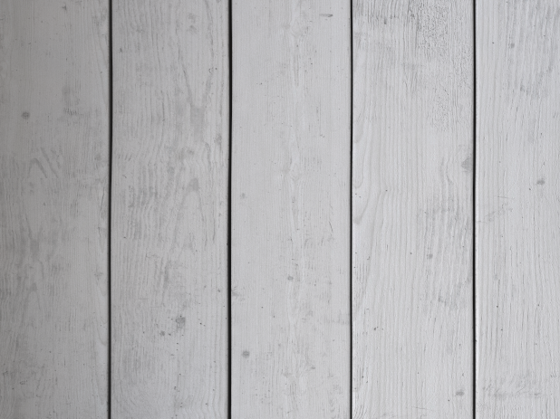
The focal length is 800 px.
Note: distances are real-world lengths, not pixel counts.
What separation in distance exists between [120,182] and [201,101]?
0.53 feet

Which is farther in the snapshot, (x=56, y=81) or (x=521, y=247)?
(x=56, y=81)

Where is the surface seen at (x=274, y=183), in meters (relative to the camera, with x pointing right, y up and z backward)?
(-0.01, 0.04, -1.15)

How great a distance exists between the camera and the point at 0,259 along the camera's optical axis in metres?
1.18

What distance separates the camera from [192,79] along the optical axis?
1.17 metres

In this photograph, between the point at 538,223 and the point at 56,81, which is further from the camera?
the point at 56,81

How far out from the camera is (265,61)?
1.17 metres

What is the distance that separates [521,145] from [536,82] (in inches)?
3.6

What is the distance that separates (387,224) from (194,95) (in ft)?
1.09

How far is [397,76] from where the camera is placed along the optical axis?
1149 mm

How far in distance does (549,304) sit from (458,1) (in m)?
0.45

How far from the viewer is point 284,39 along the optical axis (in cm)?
117

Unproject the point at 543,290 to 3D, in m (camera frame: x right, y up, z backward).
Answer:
(0.37, -0.12, -1.11)

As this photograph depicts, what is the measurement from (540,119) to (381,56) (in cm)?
24

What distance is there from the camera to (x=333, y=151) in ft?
3.77

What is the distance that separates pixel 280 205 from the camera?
1.15m

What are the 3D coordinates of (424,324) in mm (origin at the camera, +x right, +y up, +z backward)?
(205, -163, -1121)

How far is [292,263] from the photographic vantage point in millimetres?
1143

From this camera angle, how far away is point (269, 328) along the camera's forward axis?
1.14 meters

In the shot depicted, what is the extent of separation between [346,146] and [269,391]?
0.37 metres
